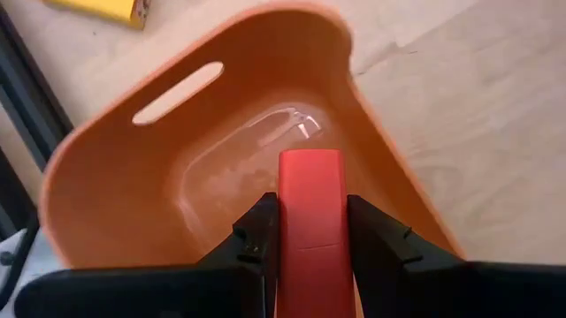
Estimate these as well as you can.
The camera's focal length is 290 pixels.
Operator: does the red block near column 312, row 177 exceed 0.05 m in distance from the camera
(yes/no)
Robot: yes
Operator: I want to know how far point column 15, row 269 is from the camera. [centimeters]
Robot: 16.1 cm
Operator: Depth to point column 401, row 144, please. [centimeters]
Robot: 17.9 cm
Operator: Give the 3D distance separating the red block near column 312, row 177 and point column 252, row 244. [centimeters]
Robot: 3.7 cm
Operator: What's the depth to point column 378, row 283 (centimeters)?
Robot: 6.5 cm
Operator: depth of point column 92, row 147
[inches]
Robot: 4.6 in
